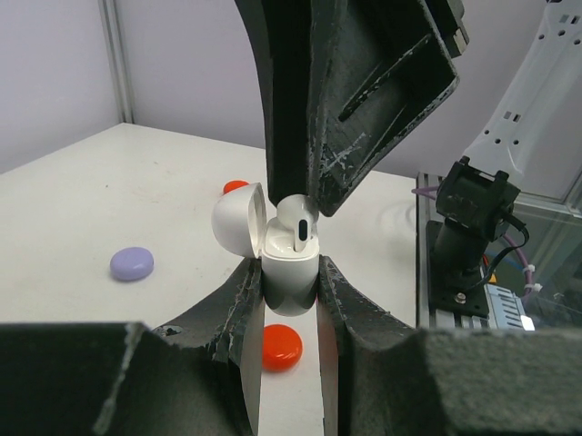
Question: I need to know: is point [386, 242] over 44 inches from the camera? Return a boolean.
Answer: false

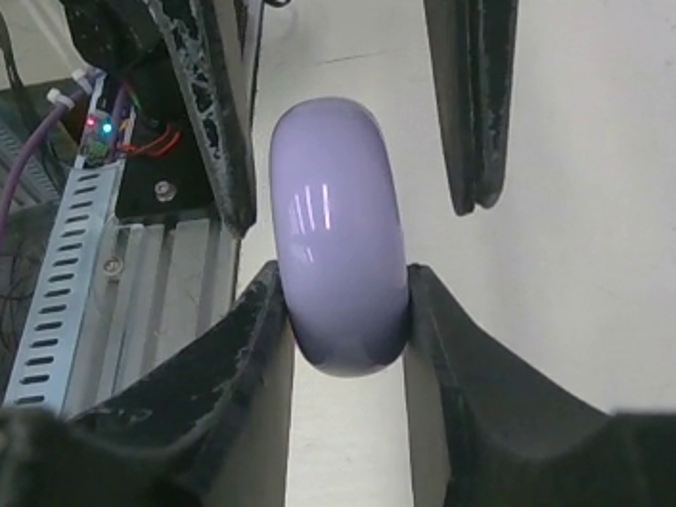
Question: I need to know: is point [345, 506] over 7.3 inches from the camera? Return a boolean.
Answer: true

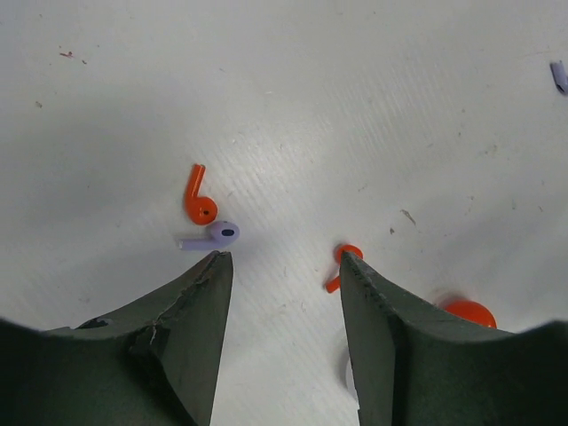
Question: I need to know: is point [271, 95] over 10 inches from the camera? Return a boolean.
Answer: false

